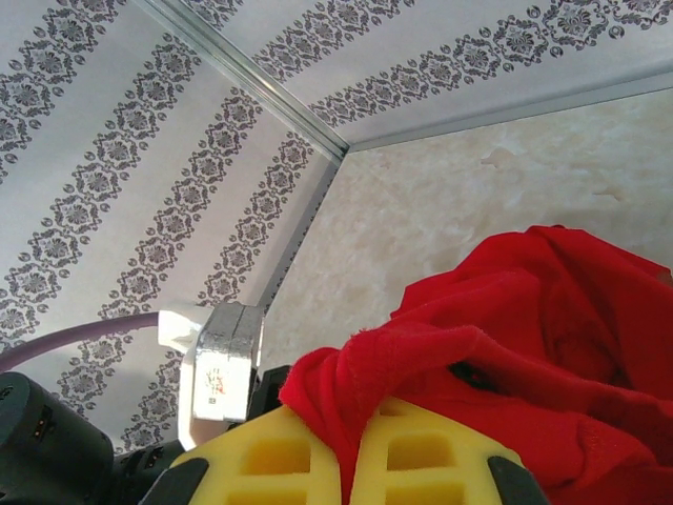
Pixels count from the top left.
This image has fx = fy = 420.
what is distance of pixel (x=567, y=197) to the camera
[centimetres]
40.8 centimetres
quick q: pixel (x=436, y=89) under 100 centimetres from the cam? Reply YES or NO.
YES
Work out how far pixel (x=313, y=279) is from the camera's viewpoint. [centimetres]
68.7 centimetres
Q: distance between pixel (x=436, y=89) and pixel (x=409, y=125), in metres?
0.111 metres
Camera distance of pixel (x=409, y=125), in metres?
0.704 metres
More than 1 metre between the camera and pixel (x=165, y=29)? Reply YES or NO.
NO
